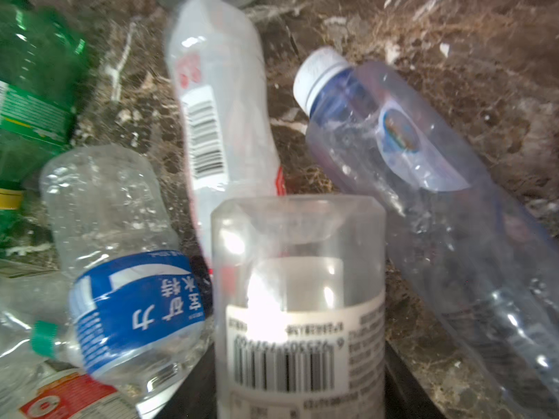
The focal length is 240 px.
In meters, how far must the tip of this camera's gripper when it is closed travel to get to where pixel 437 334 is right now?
0.090

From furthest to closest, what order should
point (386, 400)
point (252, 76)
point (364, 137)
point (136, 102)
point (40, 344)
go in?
point (136, 102)
point (40, 344)
point (252, 76)
point (364, 137)
point (386, 400)

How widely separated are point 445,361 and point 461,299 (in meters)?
0.070

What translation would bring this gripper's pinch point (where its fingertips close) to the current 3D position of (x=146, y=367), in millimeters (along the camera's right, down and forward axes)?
(-79, 28, 40)

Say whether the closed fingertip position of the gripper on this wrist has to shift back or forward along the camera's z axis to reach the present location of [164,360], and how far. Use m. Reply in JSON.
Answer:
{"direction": "forward", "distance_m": 0.045}

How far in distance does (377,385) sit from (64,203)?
0.589ft

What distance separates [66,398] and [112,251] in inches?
4.20

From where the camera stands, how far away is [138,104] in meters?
0.221

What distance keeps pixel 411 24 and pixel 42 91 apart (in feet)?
0.943

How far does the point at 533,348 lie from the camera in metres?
0.070

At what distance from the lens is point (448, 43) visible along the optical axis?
0.140 m

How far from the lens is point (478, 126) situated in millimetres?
129

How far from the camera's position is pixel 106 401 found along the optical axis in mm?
165

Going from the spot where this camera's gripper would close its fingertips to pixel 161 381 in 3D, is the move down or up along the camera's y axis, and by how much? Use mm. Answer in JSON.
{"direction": "down", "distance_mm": 36}

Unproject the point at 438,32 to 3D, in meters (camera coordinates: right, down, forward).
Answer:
(0.100, -0.103, 0.142)

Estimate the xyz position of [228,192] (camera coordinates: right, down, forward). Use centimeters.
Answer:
(-2.3, -0.7, 11.3)

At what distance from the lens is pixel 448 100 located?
5.36 inches

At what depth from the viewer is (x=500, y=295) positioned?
0.246 ft

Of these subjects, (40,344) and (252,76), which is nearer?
(252,76)

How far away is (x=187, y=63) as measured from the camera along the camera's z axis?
0.401 ft

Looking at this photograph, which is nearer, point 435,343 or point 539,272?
point 539,272

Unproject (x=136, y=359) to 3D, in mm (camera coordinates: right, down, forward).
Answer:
(-73, 73, 125)

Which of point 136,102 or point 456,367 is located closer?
point 456,367

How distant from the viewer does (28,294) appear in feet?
0.579

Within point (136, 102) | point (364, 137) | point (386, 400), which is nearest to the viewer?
point (386, 400)
